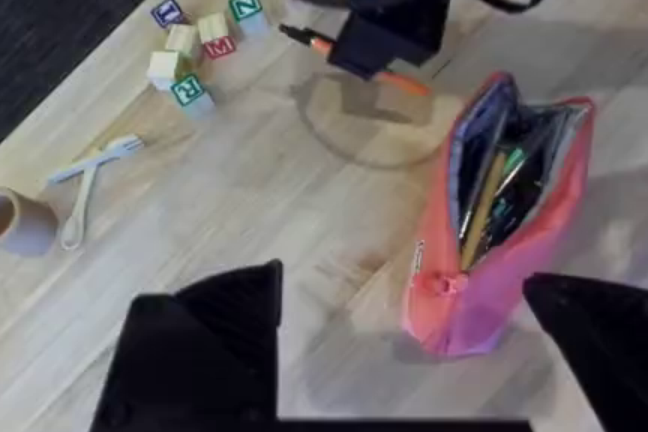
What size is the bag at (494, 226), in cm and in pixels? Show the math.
True size ≈ 21.6 cm
Edge pixels: (456, 356), (531, 106)
Size in the image = √((531 - 456)² + (356 - 106)²) = 261 px
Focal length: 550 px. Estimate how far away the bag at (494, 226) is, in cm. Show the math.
Distance from the camera = focal length · true size / size in the image = 550 · 21.6 / 261 = 45.5 cm
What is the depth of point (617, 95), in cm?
47.9
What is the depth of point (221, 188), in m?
0.545
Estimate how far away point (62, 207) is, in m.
0.583
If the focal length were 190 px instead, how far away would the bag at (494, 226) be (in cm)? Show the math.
Distance from the camera = focal length · true size / size in the image = 190 · 21.6 / 261 = 15.7 cm
